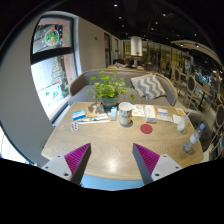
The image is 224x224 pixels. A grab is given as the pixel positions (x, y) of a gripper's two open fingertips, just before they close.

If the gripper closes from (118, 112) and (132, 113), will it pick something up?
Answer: Yes

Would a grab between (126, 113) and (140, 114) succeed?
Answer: No

